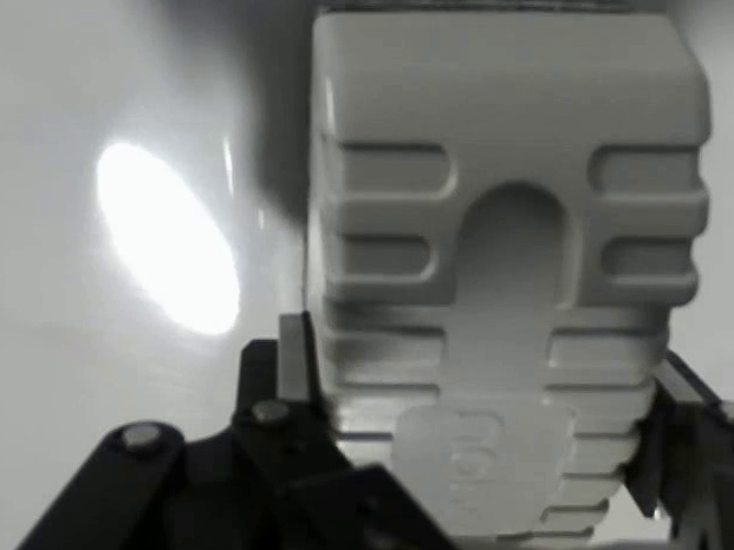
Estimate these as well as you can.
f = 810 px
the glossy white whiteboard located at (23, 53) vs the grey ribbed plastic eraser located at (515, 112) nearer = grey ribbed plastic eraser
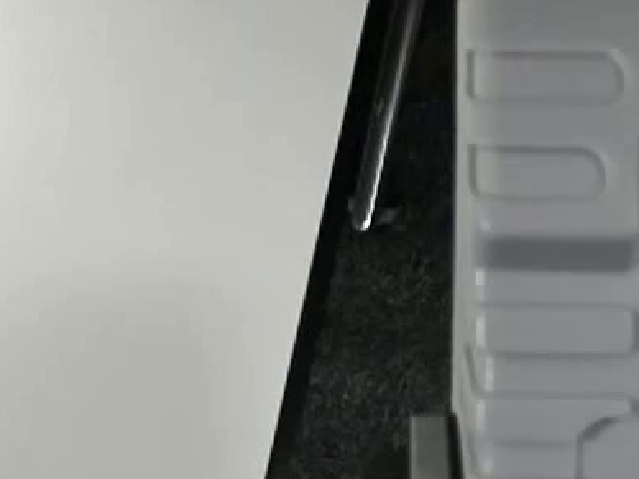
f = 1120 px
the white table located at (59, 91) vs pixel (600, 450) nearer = pixel (600, 450)
